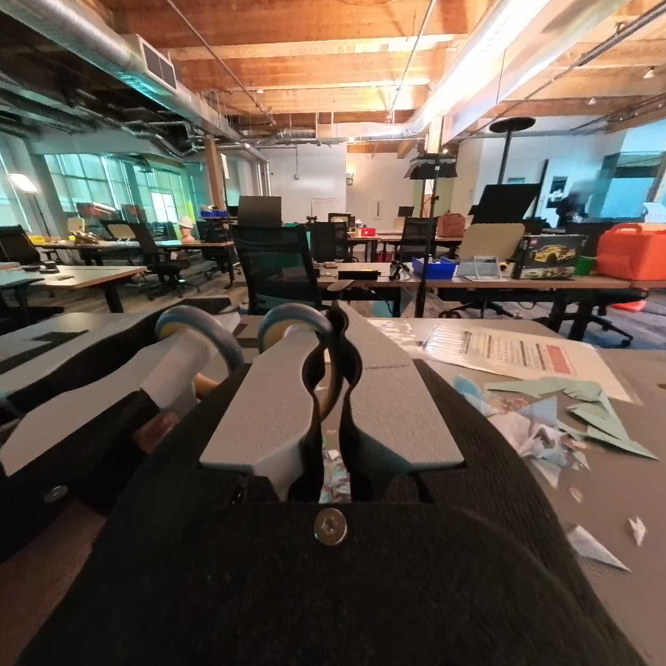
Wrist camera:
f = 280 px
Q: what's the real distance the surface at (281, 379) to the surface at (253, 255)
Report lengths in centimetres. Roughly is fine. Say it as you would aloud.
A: one hundred forty-four centimetres
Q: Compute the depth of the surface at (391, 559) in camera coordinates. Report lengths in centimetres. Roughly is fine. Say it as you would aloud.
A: five centimetres
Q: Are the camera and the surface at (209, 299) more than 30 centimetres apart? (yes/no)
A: no
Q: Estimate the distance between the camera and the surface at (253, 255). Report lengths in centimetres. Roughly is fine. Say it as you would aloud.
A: one hundred forty-two centimetres
